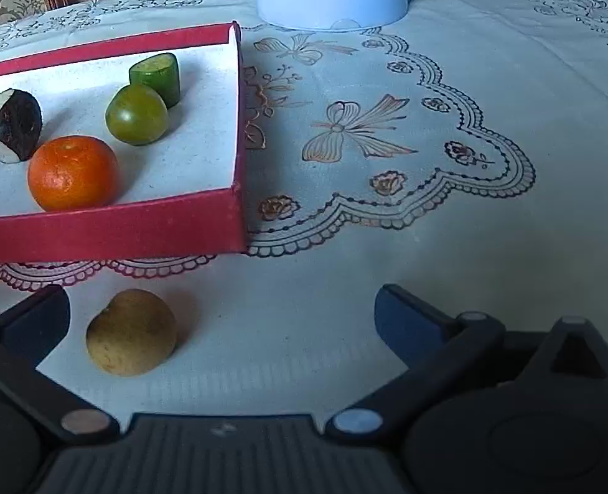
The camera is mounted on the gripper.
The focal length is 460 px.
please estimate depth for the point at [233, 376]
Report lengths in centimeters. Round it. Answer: about 15 cm
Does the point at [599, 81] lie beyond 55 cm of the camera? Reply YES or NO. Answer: NO
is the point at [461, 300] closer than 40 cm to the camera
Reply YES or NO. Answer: YES
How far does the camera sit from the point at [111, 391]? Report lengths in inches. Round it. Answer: about 6 in
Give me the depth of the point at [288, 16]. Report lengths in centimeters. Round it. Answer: about 37 cm
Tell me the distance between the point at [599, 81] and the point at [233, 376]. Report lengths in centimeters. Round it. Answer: about 33 cm
